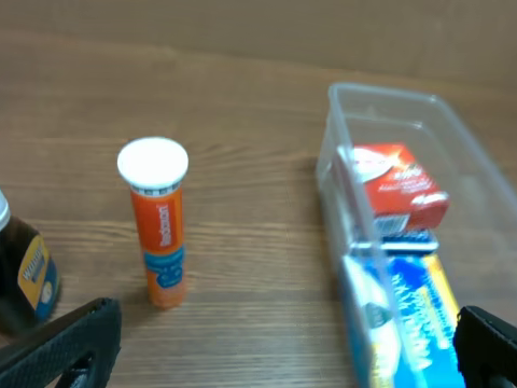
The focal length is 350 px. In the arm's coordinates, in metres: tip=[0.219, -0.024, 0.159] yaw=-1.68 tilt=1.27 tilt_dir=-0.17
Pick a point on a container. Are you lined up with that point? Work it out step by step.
Container: at (152, 157)
Going straight down, the gripper lands: below the image
Offset right in the image ≈ -0.064 m
Offset up in the image ≈ 0.097 m
Image right, in the arm's axes = (cos(yaw), sin(yaw)) = (cos(-1.68), sin(-1.68)) = (-0.109, -0.994)
Image up, in the arm's axes = (-sin(yaw), cos(yaw)) = (0.994, -0.109)
Move = offset right * image right + offset up * image up = -0.064 * (-0.109, -0.994) + 0.097 * (0.994, -0.109) = (0.103, 0.053) m
Goal = tip + move = (0.219, -0.024) + (0.103, 0.053) = (0.322, 0.029) m
Length of the move = sqrt(0.103^2 + 0.053^2) = 0.116 m
Lined up (within 0.02 m)? 0.116 >= 0.02, so no
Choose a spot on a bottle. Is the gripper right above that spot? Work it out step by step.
Bottle: at (7, 273)
Going straight down, the gripper lands: below the image
Offset right in the image ≈ -0.138 m
Offset up in the image ≈ 0.063 m
Image right, in the arm's axes = (cos(yaw), sin(yaw)) = (cos(-1.68), sin(-1.68)) = (-0.109, -0.994)
Image up, in the arm's axes = (-sin(yaw), cos(yaw)) = (0.994, -0.109)
Move = offset right * image right + offset up * image up = -0.138 * (-0.109, -0.994) + 0.063 * (0.994, -0.109) = (0.078, 0.130) m
Goal = tip + move = (0.219, -0.024) + (0.078, 0.130) = (0.297, 0.106) m
Length of the move = sqrt(0.078^2 + 0.130^2) = 0.152 m
Lined up (within 0.02 m)? 0.152 >= 0.02, so no
